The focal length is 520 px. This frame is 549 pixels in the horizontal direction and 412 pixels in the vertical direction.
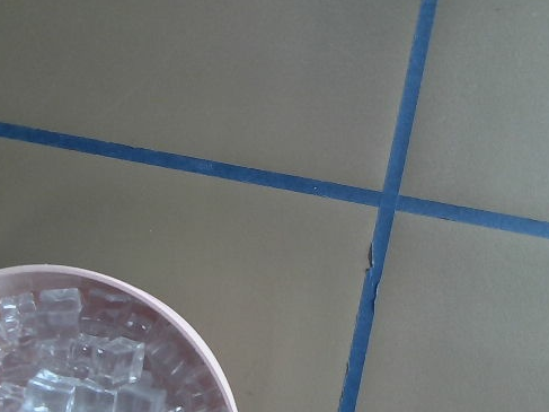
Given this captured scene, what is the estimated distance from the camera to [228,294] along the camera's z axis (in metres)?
0.339

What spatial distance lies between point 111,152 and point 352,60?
171 mm

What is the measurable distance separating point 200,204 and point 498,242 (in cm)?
19.2

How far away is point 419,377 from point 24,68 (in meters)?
0.335

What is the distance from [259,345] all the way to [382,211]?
11.8 cm

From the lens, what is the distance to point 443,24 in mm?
342

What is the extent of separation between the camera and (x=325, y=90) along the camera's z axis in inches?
13.55

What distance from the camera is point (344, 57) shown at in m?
0.345

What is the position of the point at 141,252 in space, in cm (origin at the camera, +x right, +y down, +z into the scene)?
(-8.9, 3.1, 34.5)

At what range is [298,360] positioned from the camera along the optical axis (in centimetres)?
33.4

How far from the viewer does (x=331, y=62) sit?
34.5cm

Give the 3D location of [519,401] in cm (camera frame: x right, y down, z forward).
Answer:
(15.3, 12.2, 32.4)

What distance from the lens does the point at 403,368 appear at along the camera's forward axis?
0.330m

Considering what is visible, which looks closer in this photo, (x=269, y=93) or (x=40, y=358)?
(x=40, y=358)

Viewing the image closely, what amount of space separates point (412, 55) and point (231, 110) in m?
0.121

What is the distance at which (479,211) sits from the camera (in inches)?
13.12

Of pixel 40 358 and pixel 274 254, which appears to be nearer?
pixel 40 358

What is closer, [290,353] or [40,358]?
[40,358]

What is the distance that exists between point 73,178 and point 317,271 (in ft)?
0.575

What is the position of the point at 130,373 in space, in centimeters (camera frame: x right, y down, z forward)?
(-8.1, 9.4, 28.8)

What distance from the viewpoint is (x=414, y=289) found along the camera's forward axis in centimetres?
33.3
